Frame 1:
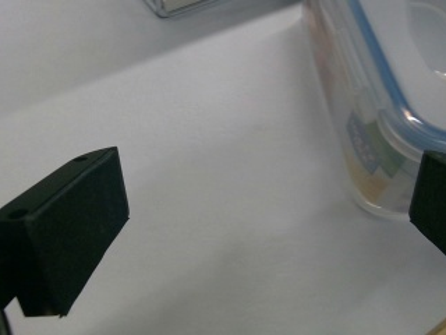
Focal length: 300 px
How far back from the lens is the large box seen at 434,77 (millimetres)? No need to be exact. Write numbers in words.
one hundred ninety-five millimetres

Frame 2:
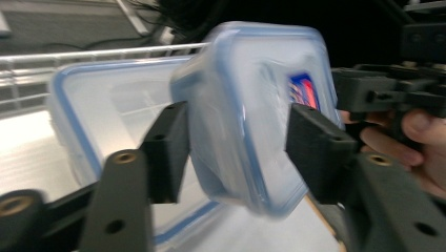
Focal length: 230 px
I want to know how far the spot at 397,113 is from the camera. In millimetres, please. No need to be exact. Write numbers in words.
one hundred seventy-six millimetres

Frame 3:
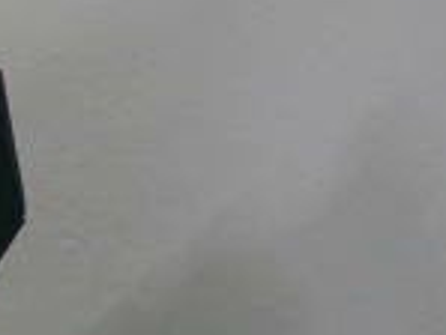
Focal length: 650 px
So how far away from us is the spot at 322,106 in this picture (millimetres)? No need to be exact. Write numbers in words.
one hundred sixty-seven millimetres

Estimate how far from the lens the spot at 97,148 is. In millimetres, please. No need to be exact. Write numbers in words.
one hundred fifty-nine millimetres

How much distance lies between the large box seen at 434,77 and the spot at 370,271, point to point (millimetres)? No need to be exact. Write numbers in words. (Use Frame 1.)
one hundred forty-nine millimetres

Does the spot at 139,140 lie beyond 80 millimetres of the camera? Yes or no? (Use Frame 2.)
yes

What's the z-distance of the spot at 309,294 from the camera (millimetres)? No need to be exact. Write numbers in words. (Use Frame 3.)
one hundred forty-four millimetres

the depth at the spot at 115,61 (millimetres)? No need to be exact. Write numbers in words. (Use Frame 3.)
one hundred seventy-two millimetres

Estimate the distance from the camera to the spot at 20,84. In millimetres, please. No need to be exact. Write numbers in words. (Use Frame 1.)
two hundred sixteen millimetres

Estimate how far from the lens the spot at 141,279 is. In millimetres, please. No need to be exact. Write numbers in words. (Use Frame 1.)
one hundred thirty-eight millimetres

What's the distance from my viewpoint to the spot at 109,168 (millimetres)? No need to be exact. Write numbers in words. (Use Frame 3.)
one hundred fifty-seven millimetres

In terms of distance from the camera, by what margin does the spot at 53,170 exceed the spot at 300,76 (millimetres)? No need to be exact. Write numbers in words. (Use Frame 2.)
one hundred seventy-five millimetres

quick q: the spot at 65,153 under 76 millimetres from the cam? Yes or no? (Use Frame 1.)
no

